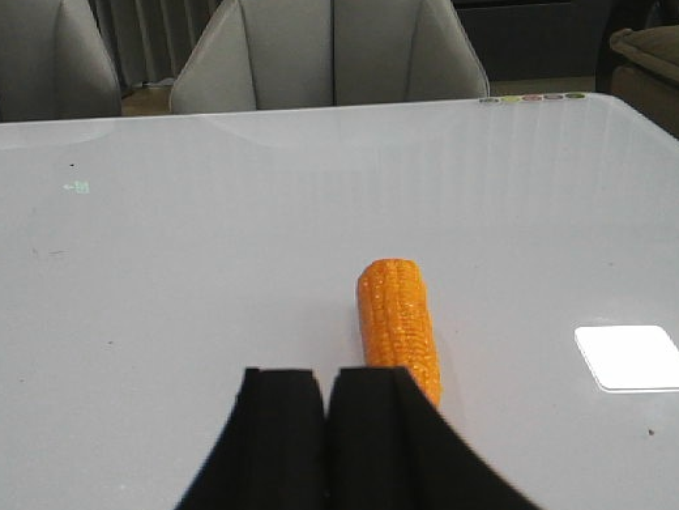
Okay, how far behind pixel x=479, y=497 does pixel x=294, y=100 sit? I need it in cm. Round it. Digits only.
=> 96
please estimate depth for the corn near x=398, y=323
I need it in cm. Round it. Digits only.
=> 37
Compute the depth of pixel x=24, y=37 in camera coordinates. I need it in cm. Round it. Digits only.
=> 110
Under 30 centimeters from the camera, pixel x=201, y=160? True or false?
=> false
